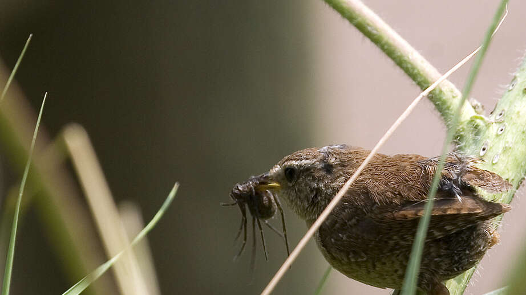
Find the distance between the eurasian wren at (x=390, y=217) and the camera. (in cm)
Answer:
26.9 cm
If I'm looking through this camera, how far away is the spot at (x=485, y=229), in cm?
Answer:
28.4 cm
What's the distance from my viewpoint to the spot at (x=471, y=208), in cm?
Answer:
25.8 cm
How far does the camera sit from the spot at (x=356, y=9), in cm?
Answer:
29.0 cm
